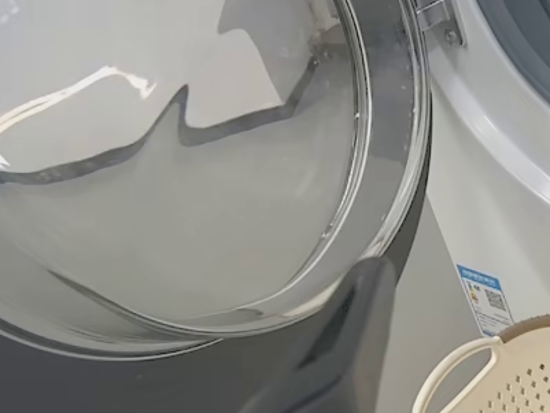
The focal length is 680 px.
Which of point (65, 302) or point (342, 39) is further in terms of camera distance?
point (342, 39)

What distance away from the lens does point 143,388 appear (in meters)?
0.39

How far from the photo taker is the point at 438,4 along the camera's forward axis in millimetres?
492

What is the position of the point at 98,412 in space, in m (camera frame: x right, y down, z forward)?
(-0.082, 0.101, 0.378)

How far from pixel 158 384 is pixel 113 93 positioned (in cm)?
15.5

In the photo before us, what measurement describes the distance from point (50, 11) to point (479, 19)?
0.28 metres

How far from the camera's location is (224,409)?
0.42 m

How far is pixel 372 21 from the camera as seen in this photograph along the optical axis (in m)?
0.48

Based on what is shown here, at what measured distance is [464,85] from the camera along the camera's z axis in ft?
1.73

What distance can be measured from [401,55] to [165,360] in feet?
0.85

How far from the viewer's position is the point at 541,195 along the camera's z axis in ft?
1.67

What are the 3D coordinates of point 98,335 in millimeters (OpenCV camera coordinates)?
(-82, 63, 377)

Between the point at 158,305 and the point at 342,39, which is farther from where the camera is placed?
the point at 342,39

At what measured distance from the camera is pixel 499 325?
688 mm

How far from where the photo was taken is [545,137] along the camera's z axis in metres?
0.49

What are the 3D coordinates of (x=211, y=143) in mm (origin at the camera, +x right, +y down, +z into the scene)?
(-35, -37, 430)

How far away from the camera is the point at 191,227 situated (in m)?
0.43

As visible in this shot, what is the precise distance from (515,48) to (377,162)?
13.2cm

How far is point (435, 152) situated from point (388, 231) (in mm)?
163

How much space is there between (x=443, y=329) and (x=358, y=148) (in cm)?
38.7
